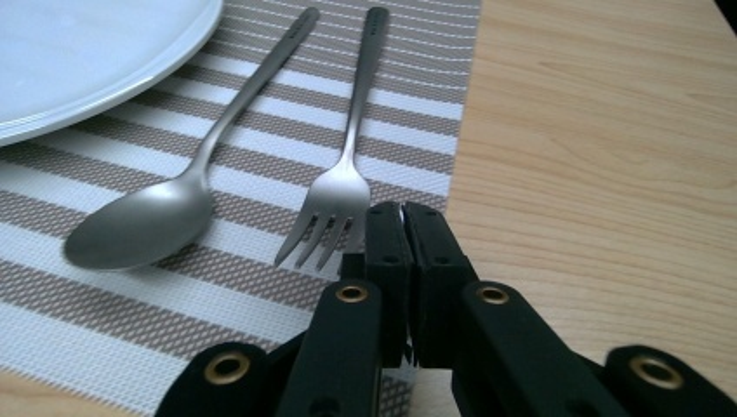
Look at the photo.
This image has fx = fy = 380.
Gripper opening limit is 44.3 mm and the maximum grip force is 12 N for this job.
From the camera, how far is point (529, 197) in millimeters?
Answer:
146
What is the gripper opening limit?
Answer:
The gripper opening limit is 44.3 mm.
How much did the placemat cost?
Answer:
Can't tell from the photo
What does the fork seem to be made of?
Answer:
Metal
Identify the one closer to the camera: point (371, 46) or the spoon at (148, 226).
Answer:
spoon at (148, 226)
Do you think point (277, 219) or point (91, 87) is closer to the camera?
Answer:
point (277, 219)
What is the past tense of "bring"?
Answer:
Brought
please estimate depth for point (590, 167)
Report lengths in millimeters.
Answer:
158
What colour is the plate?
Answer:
White
